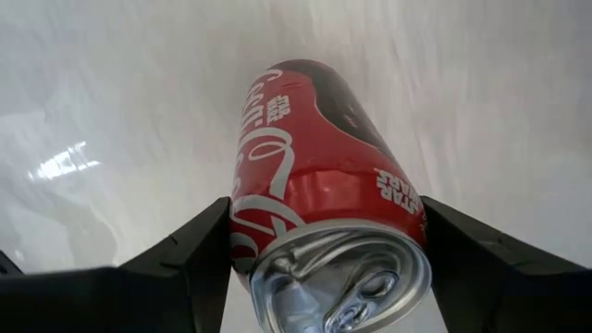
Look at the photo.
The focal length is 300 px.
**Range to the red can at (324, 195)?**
The red can at (324, 195) sits about 7.6 cm away.

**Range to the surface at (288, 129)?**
The surface at (288, 129) sits about 9.7 cm away.

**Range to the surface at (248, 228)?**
The surface at (248, 228) sits about 8.1 cm away.

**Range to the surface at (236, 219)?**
The surface at (236, 219) sits about 8.5 cm away.

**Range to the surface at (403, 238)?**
The surface at (403, 238) sits about 7.6 cm away.

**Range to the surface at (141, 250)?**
The surface at (141, 250) sits about 23.5 cm away.

